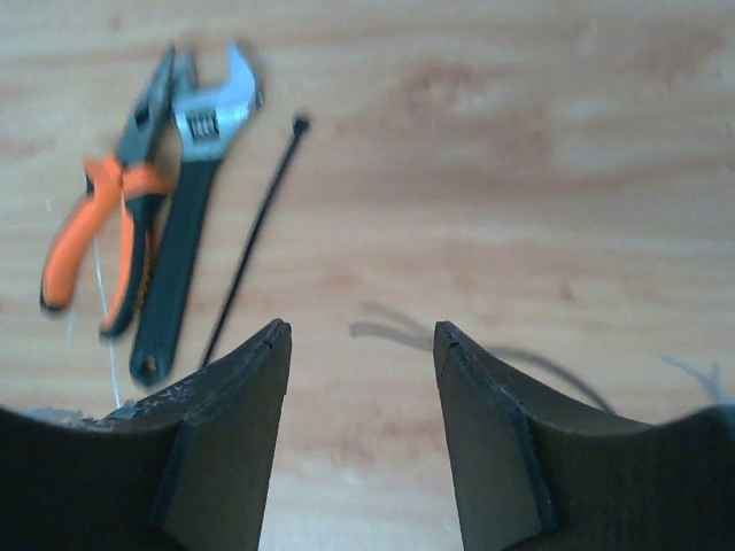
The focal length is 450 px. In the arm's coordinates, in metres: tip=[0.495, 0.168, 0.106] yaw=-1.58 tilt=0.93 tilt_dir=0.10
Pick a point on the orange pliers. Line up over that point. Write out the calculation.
Orange pliers: at (123, 180)
Spot straight below the gripper: (376, 319)
Gap right in the picture ≈ -0.130 m
Gap up in the picture ≈ 0.072 m
Picture right, in the arm's axes = (cos(yaw), sin(yaw)) = (cos(-1.58), sin(-1.58)) = (-0.009, -1.000)
Picture up, in the arm's axes = (-sin(yaw), cos(yaw)) = (1.000, -0.009)
Move = gap right × picture right + gap up × picture up = -0.130 × (-0.009, -1.000) + 0.072 × (1.000, -0.009) = (0.073, 0.129) m
Target = tip + move = (0.495, 0.168) + (0.073, 0.129) = (0.568, 0.297) m
Length of the move = √(0.073² + 0.129²) = 0.148 m
Lined up before moving (within 0.02 m)? 0.148 ≥ 0.02, so no
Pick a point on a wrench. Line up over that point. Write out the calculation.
Wrench: at (210, 115)
Spot straight below the gripper: (376, 319)
Gap right in the picture ≈ -0.086 m
Gap up in the picture ≈ 0.108 m
Picture right, in the arm's axes = (cos(yaw), sin(yaw)) = (cos(-1.58), sin(-1.58)) = (-0.009, -1.000)
Picture up, in the arm's axes = (-sin(yaw), cos(yaw)) = (1.000, -0.009)
Move = gap right × picture right + gap up × picture up = -0.086 × (-0.009, -1.000) + 0.108 × (1.000, -0.009) = (0.109, 0.085) m
Target = tip + move = (0.495, 0.168) + (0.109, 0.085) = (0.604, 0.253) m
Length of the move = √(0.109² + 0.085²) = 0.138 m
Lined up before moving (within 0.02 m)? 0.138 ≥ 0.02, so no
